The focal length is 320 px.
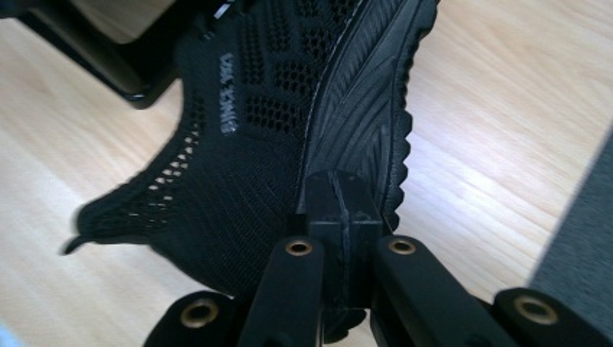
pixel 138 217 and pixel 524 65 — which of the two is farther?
pixel 524 65

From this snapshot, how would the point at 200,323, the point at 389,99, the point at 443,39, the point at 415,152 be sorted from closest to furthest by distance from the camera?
the point at 200,323 < the point at 389,99 < the point at 415,152 < the point at 443,39

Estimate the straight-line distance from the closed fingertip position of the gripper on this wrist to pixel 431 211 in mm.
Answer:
110

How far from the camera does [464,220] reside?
0.635ft

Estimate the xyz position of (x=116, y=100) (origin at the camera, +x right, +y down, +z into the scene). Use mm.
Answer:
(-138, -53, 227)

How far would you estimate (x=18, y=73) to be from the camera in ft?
0.77

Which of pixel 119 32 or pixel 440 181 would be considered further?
pixel 119 32

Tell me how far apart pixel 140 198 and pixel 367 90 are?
14.8 cm

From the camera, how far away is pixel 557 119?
209mm

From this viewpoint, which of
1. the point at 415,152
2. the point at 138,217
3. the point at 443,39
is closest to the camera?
the point at 138,217

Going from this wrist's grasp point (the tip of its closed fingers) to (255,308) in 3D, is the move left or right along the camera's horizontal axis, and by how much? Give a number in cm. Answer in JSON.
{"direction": "left", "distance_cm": 1.7}

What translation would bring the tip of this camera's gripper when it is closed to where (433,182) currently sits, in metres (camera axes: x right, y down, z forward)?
(0.073, 0.000, 0.089)

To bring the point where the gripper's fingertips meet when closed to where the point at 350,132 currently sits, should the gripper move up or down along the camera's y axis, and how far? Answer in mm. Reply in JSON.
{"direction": "up", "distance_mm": 21}

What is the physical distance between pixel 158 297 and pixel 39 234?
0.09 m

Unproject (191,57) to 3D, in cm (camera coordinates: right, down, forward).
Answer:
(-7.8, -7.9, 21.3)

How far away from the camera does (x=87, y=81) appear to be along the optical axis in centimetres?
23.2

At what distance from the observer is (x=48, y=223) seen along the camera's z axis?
20.4 cm

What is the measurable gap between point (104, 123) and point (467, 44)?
0.27 m

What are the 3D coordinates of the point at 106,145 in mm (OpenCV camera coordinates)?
(-139, -19, 217)

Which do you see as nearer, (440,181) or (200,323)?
(200,323)

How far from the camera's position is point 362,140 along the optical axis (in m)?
0.11

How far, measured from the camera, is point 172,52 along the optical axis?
22.3 centimetres

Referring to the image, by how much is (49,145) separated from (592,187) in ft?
1.19

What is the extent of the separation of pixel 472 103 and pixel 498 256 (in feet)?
0.33

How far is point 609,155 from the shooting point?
0.660 feet

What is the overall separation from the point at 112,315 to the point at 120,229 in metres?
0.06

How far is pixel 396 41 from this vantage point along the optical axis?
112 millimetres
